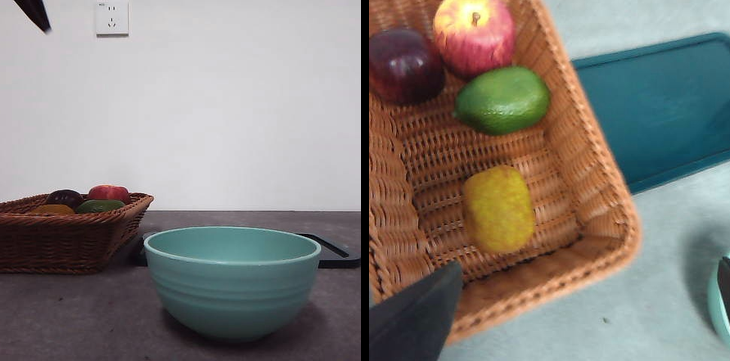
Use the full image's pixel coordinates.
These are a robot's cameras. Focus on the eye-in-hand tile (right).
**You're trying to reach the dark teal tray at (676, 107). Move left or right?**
Hmm, right.

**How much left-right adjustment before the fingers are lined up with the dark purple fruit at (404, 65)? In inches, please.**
Something like 5.9 inches left.

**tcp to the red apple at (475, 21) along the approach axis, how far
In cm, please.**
That'd be 23.6 centimeters.

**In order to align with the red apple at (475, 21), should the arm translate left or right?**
Easy: left.

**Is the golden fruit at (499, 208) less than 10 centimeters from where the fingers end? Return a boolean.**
false

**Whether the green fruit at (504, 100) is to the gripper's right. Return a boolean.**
false

